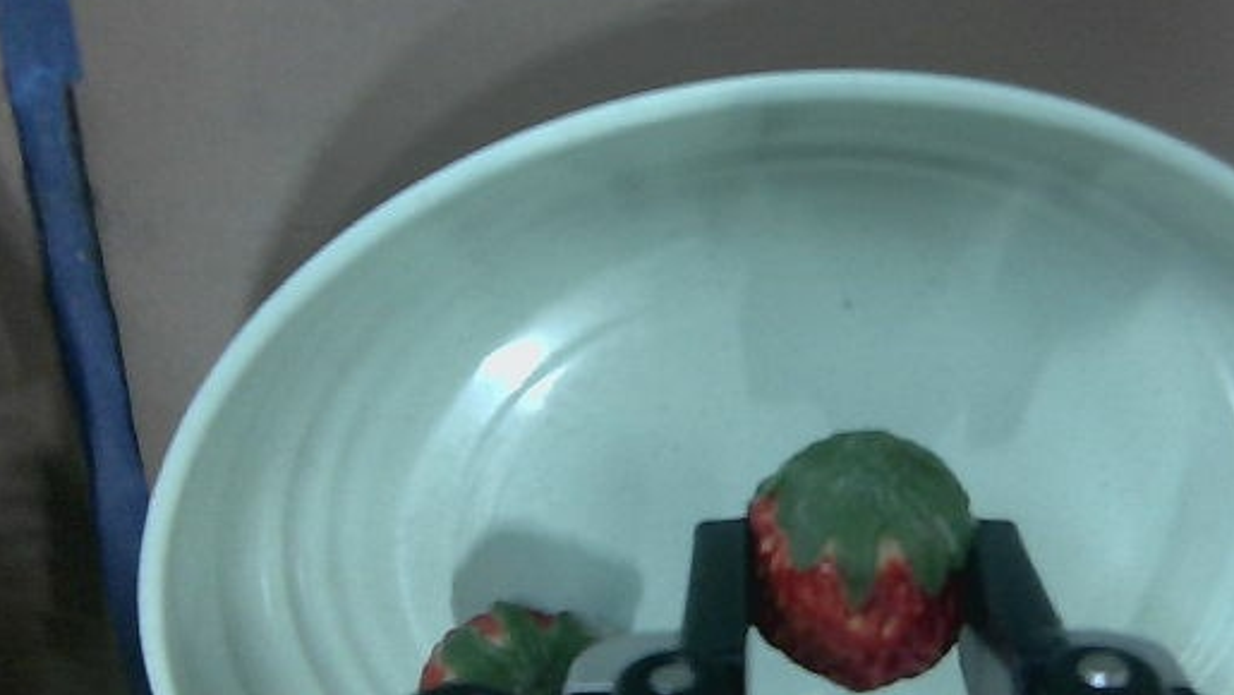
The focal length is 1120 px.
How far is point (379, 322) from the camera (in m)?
0.145
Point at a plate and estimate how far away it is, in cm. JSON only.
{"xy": [549, 363], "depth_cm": 16.1}
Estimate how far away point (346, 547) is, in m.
0.171
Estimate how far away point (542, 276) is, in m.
0.149
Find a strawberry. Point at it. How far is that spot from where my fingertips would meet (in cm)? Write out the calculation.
Where the fingertips would meet: pixel (859, 582), depth ≈ 15.9 cm
Strawberry: pixel (863, 518), depth ≈ 14.0 cm
Forward = object depth - fingertip depth = 14.0 - 15.9 = -1.9 cm
Right of the fingertips ≈ -0.1 cm
Down from the fingertips ≈ -1.3 cm
Straight-line distance = sqrt(forward^2 + right^2 + down^2) = sqrt((-1.9)^2 + (-0.1)^2 + (-1.3)^2) = 2.3 cm
